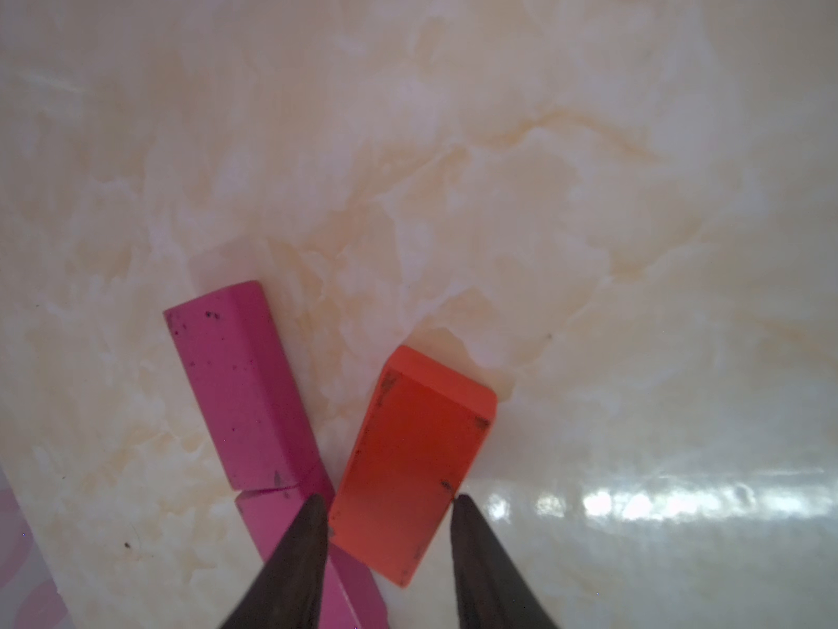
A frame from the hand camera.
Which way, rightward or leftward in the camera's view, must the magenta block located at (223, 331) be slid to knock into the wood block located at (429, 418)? Rightward.
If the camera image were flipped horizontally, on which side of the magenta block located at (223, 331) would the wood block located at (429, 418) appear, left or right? Left.
